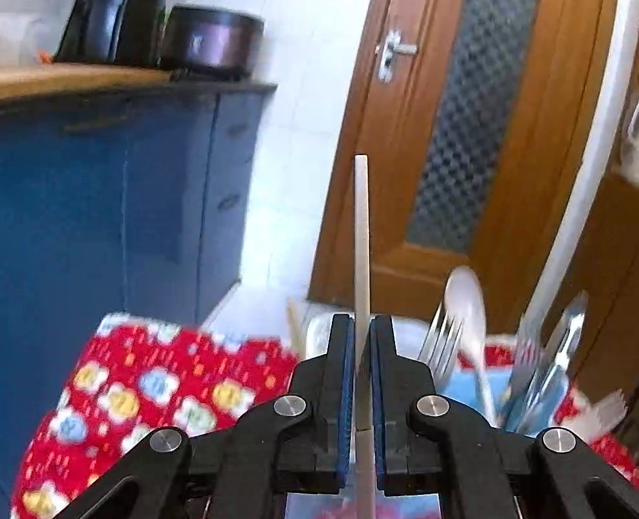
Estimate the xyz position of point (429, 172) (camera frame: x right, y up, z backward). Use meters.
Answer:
(0.375, 0.297, -1.326)

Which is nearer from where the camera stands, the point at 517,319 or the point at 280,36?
the point at 280,36

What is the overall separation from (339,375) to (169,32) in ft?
4.01

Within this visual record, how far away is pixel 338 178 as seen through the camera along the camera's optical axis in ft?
4.54

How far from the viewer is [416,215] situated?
1.40 metres

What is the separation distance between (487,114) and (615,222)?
563 mm

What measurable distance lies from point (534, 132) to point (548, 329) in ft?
2.36

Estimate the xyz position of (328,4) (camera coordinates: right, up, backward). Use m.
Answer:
(0.009, 0.852, -1.165)

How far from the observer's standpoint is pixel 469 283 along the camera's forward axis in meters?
0.25

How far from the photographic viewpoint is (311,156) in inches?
54.87

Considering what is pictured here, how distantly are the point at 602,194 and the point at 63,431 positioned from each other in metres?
1.45

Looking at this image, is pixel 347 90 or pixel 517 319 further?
pixel 517 319

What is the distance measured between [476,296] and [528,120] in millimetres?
1222

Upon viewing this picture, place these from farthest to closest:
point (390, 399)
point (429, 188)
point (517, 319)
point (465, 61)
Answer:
point (517, 319)
point (429, 188)
point (465, 61)
point (390, 399)

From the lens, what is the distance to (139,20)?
2.435 ft

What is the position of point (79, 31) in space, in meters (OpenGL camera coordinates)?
(-0.560, 0.485, -0.680)

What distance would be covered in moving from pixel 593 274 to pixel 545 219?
0.32 m

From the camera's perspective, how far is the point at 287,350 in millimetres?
433

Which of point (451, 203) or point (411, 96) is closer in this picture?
point (411, 96)

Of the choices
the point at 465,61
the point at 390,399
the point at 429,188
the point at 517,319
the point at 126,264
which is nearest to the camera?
the point at 390,399

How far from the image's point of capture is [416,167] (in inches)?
51.99

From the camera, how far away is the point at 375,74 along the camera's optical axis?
3.990ft

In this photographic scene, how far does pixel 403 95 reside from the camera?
1228 millimetres
